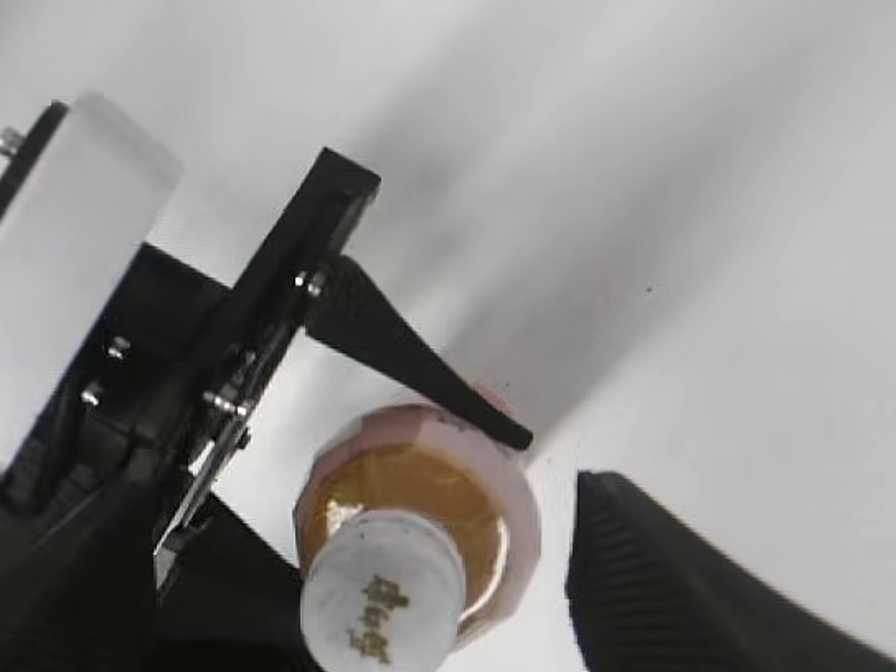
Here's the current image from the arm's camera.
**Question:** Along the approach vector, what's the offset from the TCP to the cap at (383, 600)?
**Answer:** roughly 0.016 m

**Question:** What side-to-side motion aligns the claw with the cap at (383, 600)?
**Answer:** 0.004 m to the right

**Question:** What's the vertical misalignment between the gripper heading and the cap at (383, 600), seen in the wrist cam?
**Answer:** 0.026 m down

